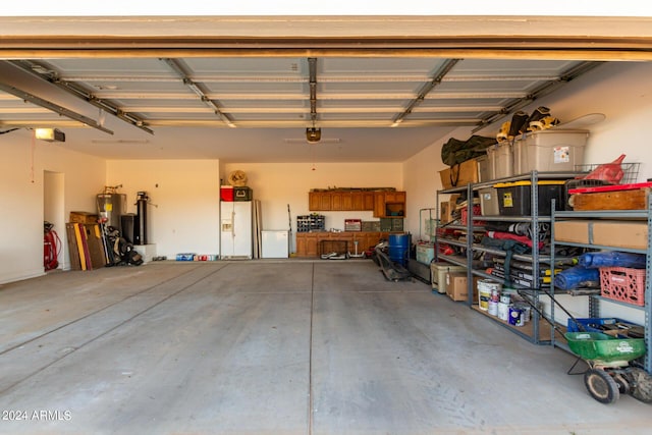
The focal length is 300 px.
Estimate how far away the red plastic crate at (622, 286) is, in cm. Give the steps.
Edge pixels: (599, 286), (645, 286)
Real span ≈ 33.4 cm
Span in pixels = 645 − 599 = 46 px
Distance = focal length × real span / span in pixels = 300 × 33.4 / 46 = 217.8 cm
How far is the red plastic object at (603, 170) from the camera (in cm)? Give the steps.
Edge pixels: (584, 177), (625, 158)
Real span ≈ 38.0 cm
Span in pixels = √((625 − 584)² + (177 − 158)²) = 45 px
Distance = focal length × real span / span in pixels = 300 × 38.0 / 45 = 253.3 cm
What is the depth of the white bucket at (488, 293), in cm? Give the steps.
Edge pixels: (487, 279), (487, 311)
Real span ≈ 39.6 cm
Span in pixels = 311 − 279 = 32 px
Distance = focal length × real span / span in pixels = 300 × 39.6 / 32 = 371.2 cm
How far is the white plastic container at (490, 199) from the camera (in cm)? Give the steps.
Edge pixels: (488, 187), (492, 216)
Real span ≈ 35.4 cm
Span in pixels = √((492 − 488)² + (216 − 187)²) = 29 px
Distance = focal length × real span / span in pixels = 300 × 35.4 / 29 = 366.2 cm
